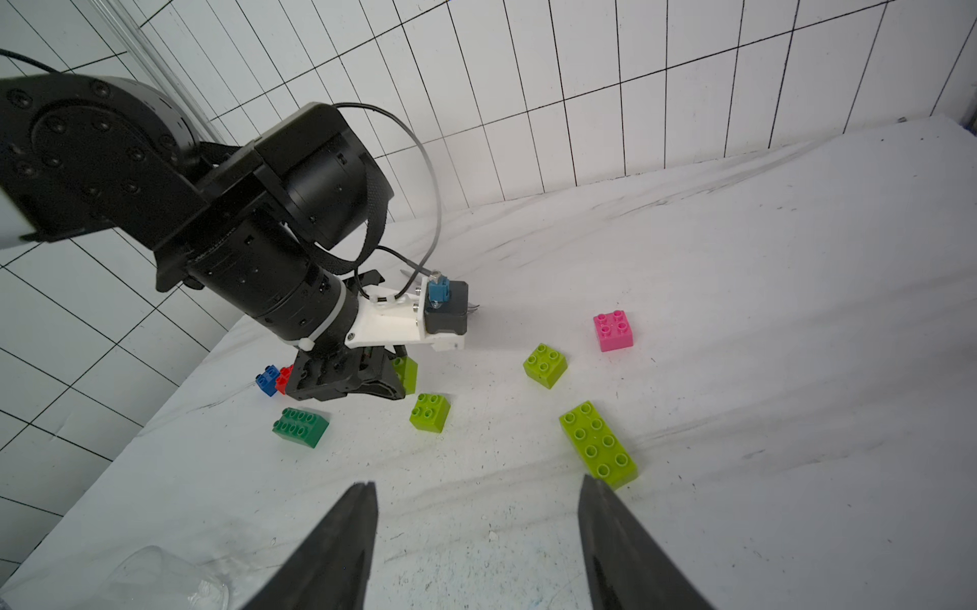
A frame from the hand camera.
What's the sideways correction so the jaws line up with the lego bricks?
9.9 cm right, approximately.
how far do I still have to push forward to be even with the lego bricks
14.2 cm or so.
